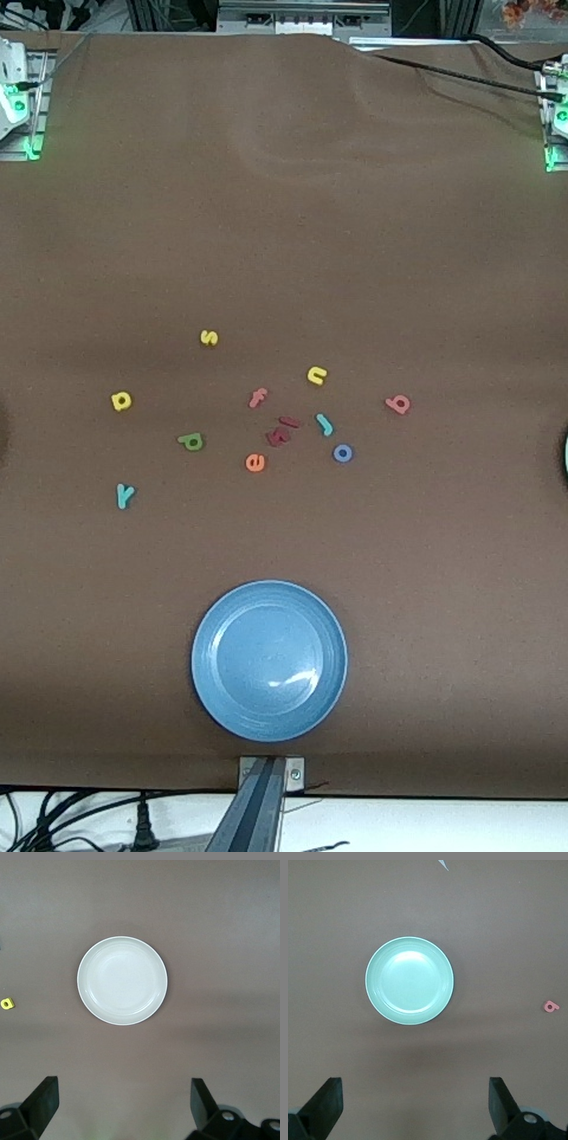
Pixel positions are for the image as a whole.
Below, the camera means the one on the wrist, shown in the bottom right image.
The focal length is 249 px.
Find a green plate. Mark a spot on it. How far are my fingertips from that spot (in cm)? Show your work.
Where the fingertips would meet: pixel (416, 1082), depth ≈ 16.4 cm
Green plate: pixel (408, 980), depth ≈ 57.1 cm
Forward = object depth - fingertip depth = 57.1 - 16.4 = 40.7 cm
Right of the fingertips ≈ -4.3 cm
Down from the fingertips ≈ -8.1 cm
Distance = √(forward² + right² + down²) = √(40.7² + (-4.3)² + (-8.1)²) = 41.7 cm
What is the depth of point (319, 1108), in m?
0.119
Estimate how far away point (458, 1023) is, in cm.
58.9
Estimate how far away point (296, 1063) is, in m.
0.600
